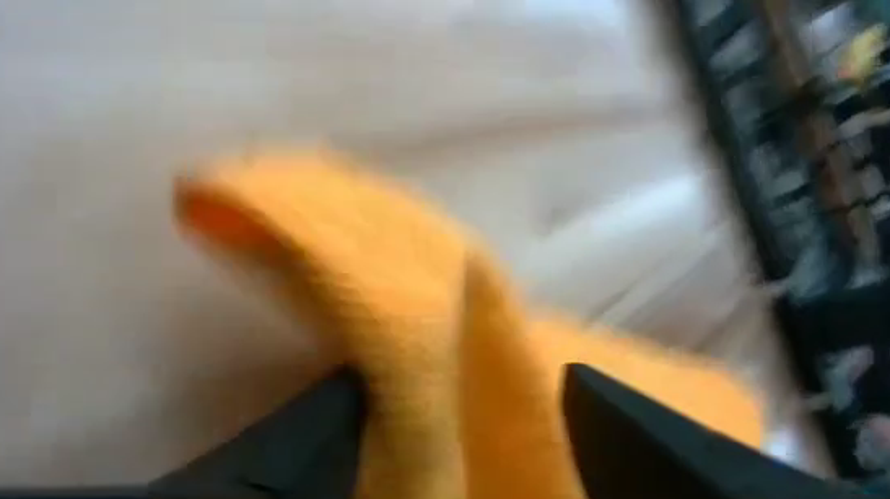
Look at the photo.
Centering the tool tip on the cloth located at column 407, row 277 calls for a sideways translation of 1.4 centimeters left.
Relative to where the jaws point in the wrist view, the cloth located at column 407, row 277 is 2.0 centimeters up.
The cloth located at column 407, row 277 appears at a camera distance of 11.5 centimeters.
